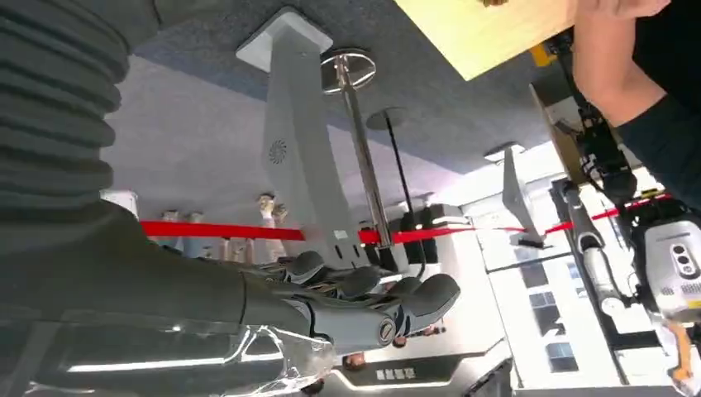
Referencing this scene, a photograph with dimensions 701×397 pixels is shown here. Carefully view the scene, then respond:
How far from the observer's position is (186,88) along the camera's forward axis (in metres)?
1.629

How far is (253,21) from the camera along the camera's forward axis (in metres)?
1.358

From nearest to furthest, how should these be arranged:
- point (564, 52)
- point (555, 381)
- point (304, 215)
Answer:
1. point (304, 215)
2. point (564, 52)
3. point (555, 381)

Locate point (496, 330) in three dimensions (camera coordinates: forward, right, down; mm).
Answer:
(5314, 2165, 1940)

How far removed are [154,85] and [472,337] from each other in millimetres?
5047

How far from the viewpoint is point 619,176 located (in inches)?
60.11

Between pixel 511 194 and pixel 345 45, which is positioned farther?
pixel 511 194

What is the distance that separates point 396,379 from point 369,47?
4.973m

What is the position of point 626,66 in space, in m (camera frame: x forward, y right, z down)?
(0.601, 0.467, -0.228)

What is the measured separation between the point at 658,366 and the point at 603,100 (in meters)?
5.285

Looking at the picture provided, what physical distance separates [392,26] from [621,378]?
17.322ft

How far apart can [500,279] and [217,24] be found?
210.51 inches

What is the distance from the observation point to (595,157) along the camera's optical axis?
5.386 feet

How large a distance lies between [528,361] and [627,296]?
14.019 feet

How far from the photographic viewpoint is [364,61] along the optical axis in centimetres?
169.3

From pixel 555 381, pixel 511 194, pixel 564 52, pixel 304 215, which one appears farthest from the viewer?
pixel 555 381

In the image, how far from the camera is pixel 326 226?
1197 millimetres

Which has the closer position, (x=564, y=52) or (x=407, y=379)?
(x=564, y=52)

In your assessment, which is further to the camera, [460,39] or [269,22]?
[269,22]

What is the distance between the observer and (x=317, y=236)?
46.66 inches

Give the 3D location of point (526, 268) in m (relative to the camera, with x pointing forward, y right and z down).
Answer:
(5.258, 2.594, 1.001)

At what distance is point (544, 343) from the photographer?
5.024 m

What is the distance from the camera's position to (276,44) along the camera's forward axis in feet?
4.581
